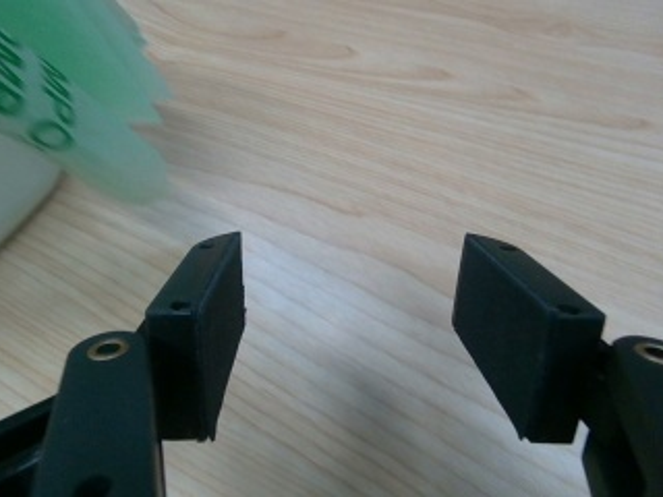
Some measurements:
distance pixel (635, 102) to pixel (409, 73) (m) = 0.10
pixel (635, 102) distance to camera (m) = 0.20
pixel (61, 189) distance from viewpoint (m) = 0.18
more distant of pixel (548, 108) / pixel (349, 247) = pixel (548, 108)
